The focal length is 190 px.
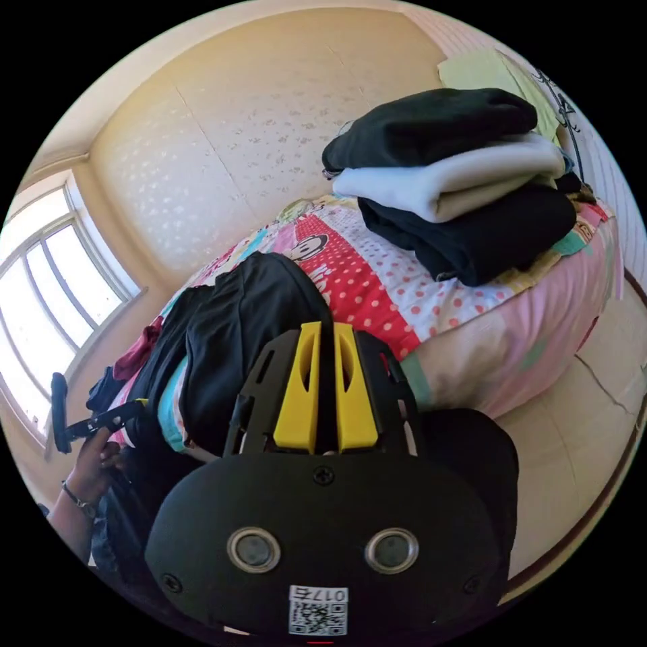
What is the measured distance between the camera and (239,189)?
1321 millimetres

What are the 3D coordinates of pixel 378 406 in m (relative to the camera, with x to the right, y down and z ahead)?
(0.021, 0.030, 0.069)

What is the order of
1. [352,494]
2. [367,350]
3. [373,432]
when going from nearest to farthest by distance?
1. [352,494]
2. [373,432]
3. [367,350]

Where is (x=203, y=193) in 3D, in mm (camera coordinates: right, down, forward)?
(-1109, -1257, 1267)

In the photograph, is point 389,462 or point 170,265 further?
point 170,265

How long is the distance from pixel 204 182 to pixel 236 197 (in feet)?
1.213

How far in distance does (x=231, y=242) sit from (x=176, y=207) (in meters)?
0.723

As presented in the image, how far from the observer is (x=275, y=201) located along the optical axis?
1.440 meters

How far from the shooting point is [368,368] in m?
0.086

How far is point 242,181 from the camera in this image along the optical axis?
50.42 inches

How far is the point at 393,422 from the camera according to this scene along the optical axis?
2.49 inches

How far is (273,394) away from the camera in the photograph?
74mm

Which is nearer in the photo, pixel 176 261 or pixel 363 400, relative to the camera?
pixel 363 400

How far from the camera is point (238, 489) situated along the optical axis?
1.52 inches

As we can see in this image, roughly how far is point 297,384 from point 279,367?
13 millimetres

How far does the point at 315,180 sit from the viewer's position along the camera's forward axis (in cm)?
135.5

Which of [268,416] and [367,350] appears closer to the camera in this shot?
[268,416]

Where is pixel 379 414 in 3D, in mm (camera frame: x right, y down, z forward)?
(21, 32, 67)

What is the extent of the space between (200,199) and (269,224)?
749 mm

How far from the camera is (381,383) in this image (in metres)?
0.079

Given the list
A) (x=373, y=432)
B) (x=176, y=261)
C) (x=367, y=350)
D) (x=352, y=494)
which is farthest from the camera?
(x=176, y=261)

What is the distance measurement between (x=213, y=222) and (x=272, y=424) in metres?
2.032
